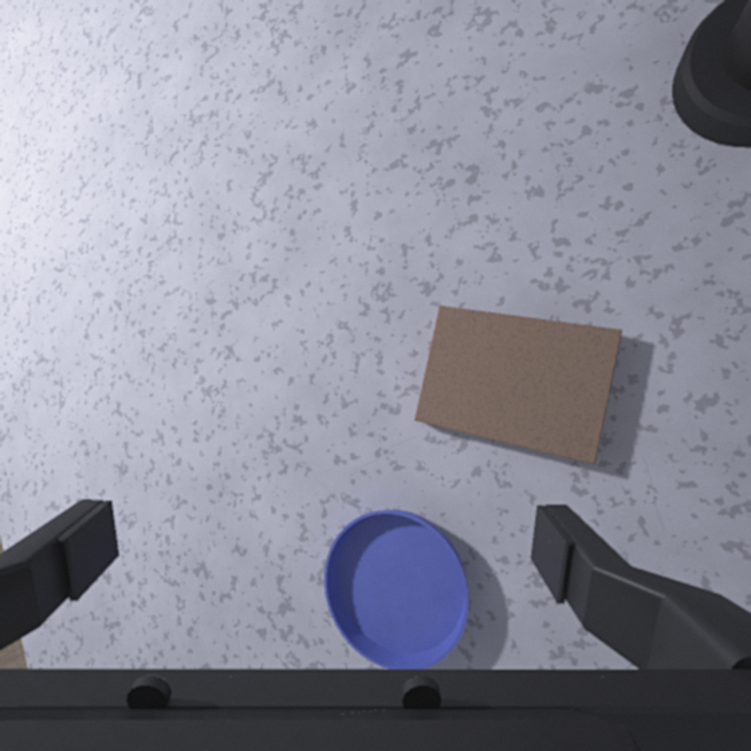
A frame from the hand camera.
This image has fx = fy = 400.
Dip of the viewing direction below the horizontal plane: 69°
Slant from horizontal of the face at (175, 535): 0°
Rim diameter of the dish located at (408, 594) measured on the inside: 9.5 cm
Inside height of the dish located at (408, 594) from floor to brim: 1.3 cm
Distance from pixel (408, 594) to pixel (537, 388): 16.2 cm
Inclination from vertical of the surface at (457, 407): 90°
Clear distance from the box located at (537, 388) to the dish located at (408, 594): 6.0 cm
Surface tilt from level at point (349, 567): 0°
